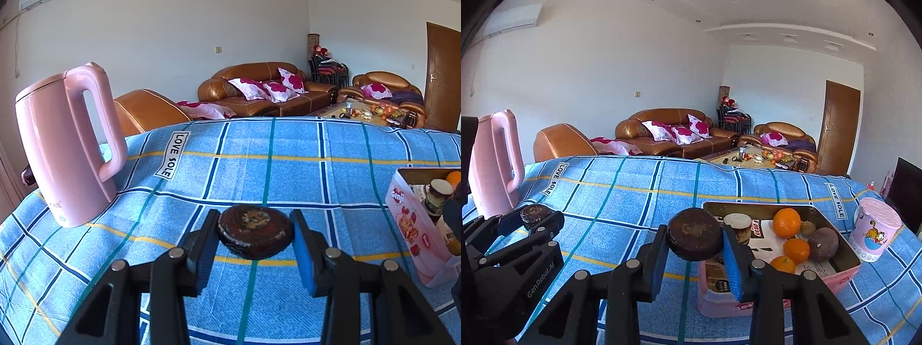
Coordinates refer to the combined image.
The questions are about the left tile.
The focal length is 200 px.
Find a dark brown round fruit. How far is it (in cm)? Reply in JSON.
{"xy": [255, 231], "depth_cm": 9.8}
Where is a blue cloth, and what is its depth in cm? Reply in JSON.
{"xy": [270, 170], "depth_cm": 28.1}
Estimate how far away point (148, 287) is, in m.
0.062
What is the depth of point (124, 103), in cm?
92.6
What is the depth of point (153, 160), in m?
0.309
